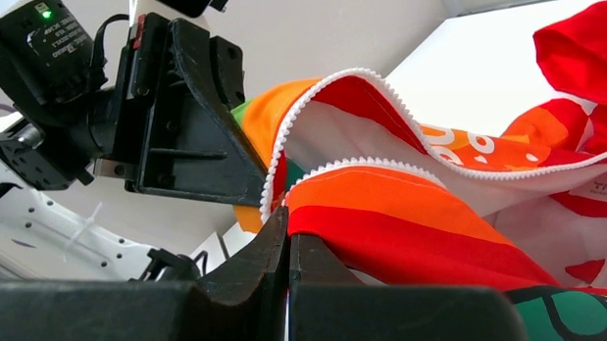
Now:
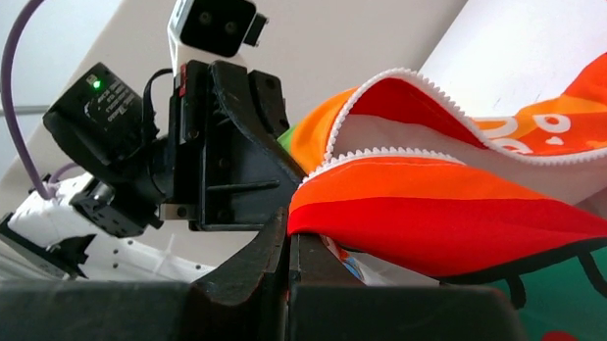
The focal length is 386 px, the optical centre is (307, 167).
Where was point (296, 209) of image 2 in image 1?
moved
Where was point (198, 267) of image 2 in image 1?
[122, 241]
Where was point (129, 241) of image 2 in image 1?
[49, 202]
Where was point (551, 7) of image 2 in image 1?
[497, 64]
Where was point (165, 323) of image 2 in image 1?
on the gripper
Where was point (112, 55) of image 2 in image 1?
[64, 1]
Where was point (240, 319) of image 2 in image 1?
on the gripper
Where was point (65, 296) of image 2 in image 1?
on the gripper
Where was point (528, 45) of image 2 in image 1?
[472, 92]
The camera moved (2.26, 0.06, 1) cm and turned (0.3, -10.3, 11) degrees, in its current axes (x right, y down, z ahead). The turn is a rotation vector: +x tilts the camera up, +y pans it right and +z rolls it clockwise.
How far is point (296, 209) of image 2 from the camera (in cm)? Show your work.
In image 1: it moved, so can't triangulate
Depth by eye ≈ 12.4 cm
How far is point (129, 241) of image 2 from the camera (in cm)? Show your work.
In image 1: (49, 202)
Lens distortion: small
Without the rotation = (49, 202) rotated by (-0.3, 10.3, -11) degrees = (149, 239)
Disparity in x = 149 − 129 = 20 px
Pixels from centre = 149 − 307 = -158 px
Depth = (focal length × move right − pixels from centre × move ahead) / disparity = (386 × 2.26 − (-158) × 1) / 20 = (872.36 − (-158)) / 20 = 1030.36 / 20 = 51.5 cm
